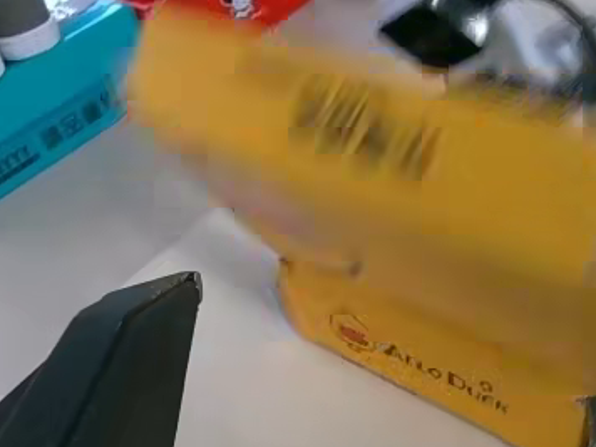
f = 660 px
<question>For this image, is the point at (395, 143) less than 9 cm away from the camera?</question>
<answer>No</answer>
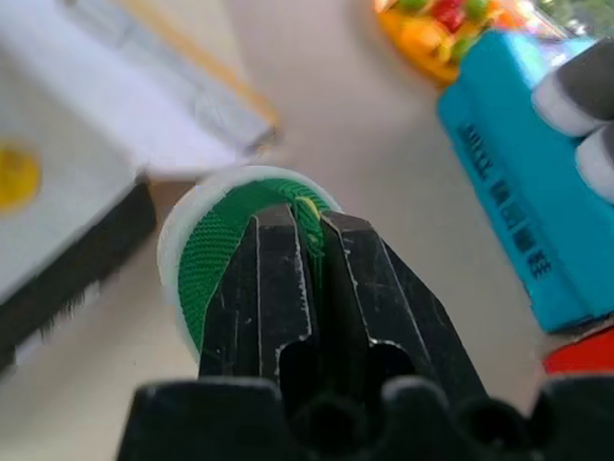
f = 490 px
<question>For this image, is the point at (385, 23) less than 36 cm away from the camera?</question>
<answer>No</answer>
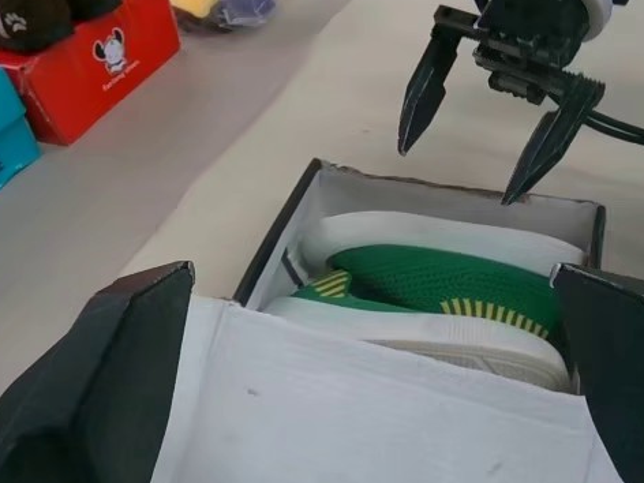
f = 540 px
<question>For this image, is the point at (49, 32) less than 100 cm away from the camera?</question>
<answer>Yes</answer>
